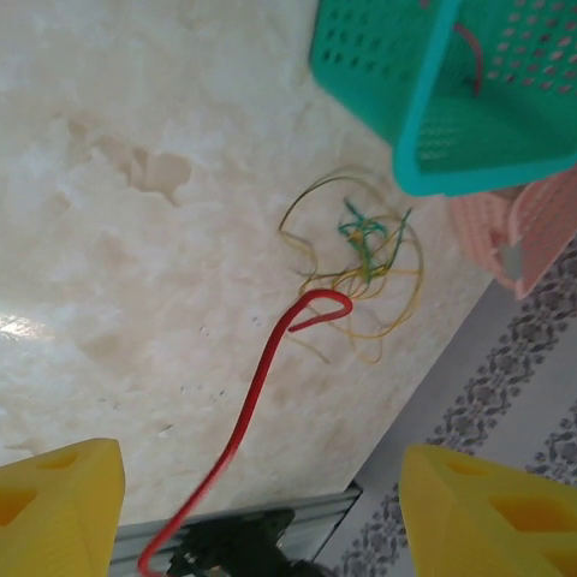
Query: How far sideways must you move the gripper to be aligned with the teal basket at (363, 48) (cm)?
Result: 5.1 centimetres to the right
Query: How far must I push the gripper forward so the fingertips line up with the teal basket at (363, 48) (cm)?
Result: 20.3 centimetres
Query: gripper cam: up or down to line up with the teal basket at (363, 48)?
Result: up
